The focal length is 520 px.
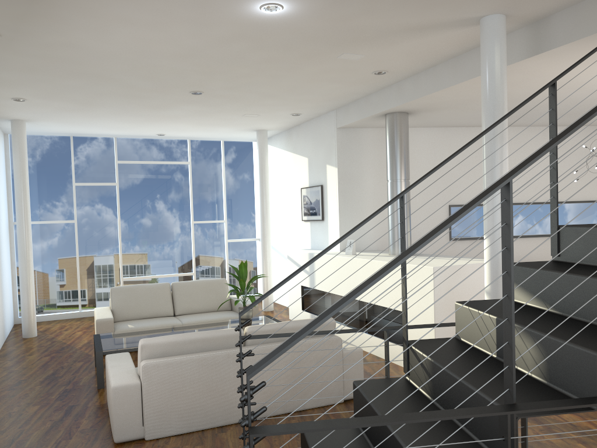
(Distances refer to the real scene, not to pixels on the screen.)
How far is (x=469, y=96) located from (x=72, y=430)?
3828 millimetres

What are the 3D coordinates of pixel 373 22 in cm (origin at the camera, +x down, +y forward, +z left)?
(-130, 313, -45)

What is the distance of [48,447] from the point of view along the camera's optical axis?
9.51ft

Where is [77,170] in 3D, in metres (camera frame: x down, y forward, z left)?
(-0.90, 6.88, 2.94)

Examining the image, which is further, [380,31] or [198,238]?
[198,238]

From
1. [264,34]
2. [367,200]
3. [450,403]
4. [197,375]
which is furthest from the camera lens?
[367,200]

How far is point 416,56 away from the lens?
3846 mm

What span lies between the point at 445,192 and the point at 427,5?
3202mm

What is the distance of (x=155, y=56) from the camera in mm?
3646

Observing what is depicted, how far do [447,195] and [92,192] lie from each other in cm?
459

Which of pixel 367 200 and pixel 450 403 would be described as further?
pixel 367 200

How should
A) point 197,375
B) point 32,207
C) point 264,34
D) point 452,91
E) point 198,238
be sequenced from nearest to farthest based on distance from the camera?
point 197,375 → point 264,34 → point 452,91 → point 32,207 → point 198,238

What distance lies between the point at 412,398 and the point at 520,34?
2.51 metres

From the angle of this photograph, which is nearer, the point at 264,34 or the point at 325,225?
the point at 264,34

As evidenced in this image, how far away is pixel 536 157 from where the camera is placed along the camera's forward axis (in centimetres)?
142

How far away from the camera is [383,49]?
12.0 feet

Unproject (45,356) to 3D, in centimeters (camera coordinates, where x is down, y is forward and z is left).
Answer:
(113, 492, 241)

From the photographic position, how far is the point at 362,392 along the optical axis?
2173mm

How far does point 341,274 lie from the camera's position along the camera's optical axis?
16.6 feet

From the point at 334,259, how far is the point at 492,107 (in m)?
2.44

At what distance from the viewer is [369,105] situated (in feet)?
16.5

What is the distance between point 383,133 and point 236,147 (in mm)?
2773

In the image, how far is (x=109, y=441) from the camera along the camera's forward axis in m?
2.94
